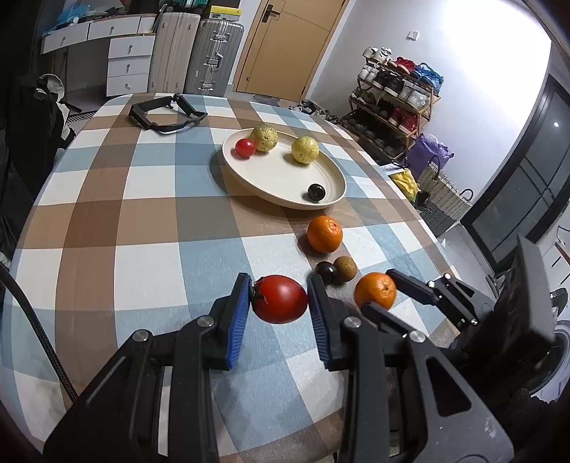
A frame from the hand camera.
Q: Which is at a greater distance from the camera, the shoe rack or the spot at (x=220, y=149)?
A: shoe rack
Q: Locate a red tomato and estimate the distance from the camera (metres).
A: (x=281, y=298), 0.107 m
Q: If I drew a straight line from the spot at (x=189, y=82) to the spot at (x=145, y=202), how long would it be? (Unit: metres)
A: 1.987
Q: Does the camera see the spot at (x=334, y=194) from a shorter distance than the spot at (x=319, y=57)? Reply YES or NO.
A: YES.
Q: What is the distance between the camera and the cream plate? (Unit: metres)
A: 0.283
